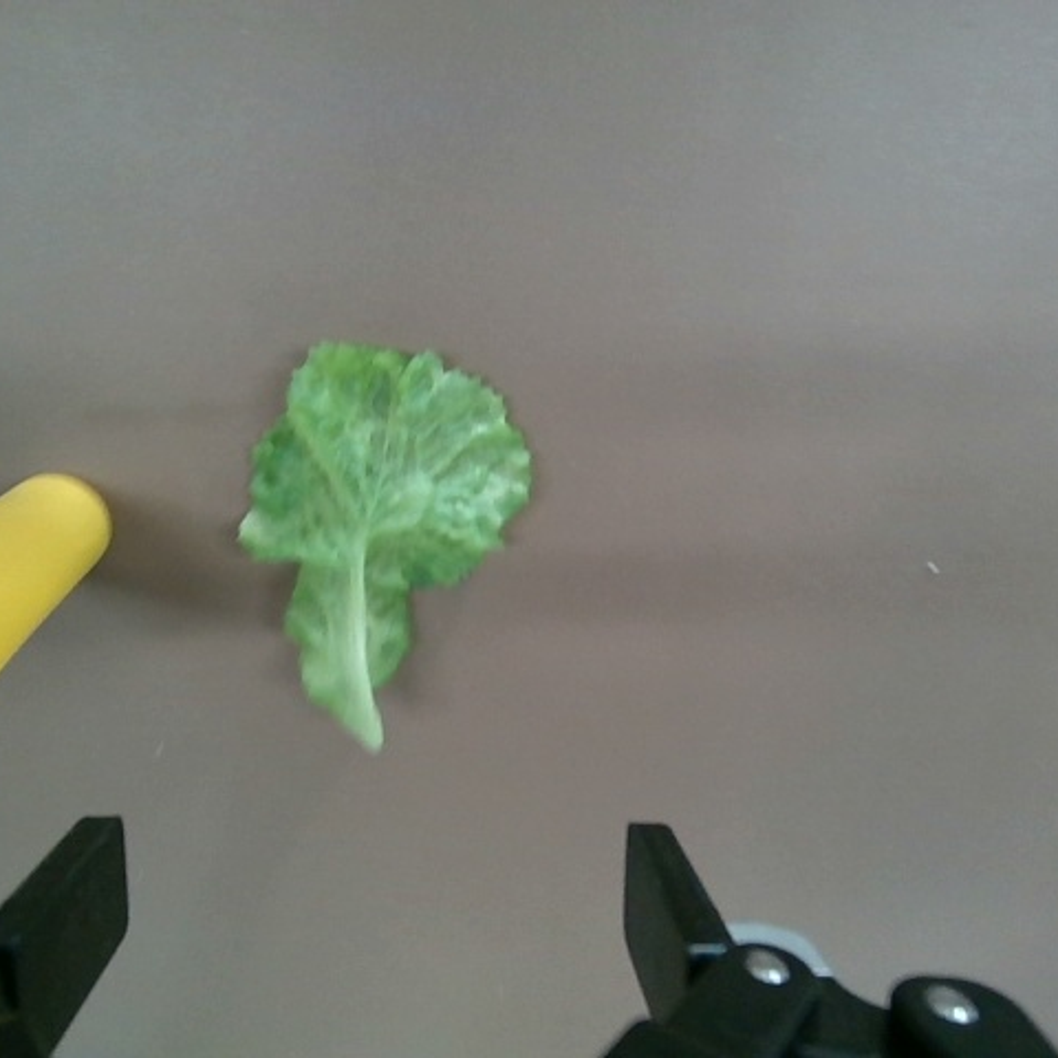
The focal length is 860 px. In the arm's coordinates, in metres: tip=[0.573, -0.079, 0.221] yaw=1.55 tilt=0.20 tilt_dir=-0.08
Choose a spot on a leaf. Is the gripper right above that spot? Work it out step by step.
Leaf: at (393, 472)
Spot straight below the gripper: (414, 519)
Error right in the image ≈ -0.008 m
Error up in the image ≈ 0.020 m
Image right, in the arm's axes = (cos(yaw), sin(yaw)) = (cos(1.55), sin(1.55)) = (0.021, 1.000)
Image up, in the arm's axes = (-sin(yaw), cos(yaw)) = (-1.000, 0.021)
Move = error right * image right + error up * image up = -0.008 * (0.021, 1.000) + 0.020 * (-1.000, 0.021) = (-0.020, -0.008) m
Goal = tip + move = (0.573, -0.079) + (-0.020, -0.008) = (0.553, -0.087) m
Distance to move = sqrt((-0.020)^2 + (-0.008)^2) = 0.022 m
Lined up (within 0.02 m)? 0.022 >= 0.02, so no
